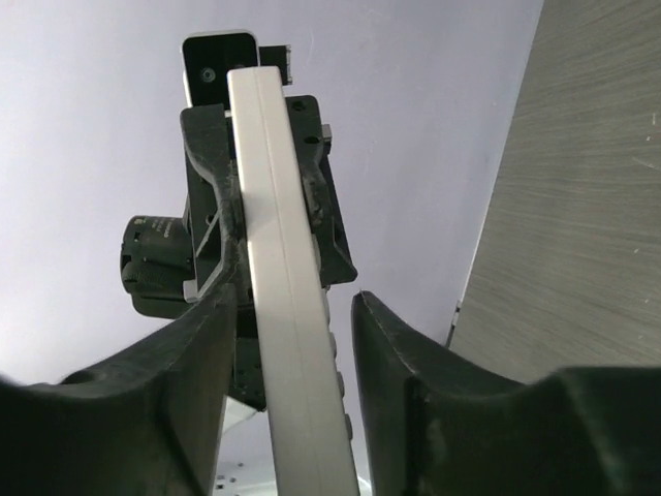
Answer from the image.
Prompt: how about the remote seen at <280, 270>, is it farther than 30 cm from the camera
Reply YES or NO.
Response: NO

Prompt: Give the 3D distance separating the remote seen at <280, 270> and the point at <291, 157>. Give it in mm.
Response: 40 mm

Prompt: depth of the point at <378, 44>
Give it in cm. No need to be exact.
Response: 68 cm

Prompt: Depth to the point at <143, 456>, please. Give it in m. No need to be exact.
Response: 0.06 m

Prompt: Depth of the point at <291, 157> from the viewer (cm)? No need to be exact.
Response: 14 cm

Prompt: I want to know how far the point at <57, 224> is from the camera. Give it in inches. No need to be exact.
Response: 26 in

